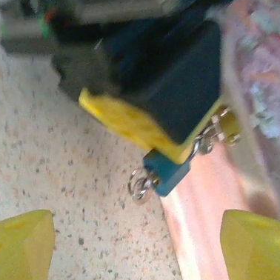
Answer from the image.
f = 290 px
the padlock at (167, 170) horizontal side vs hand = right
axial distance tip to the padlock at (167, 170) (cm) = 5.2
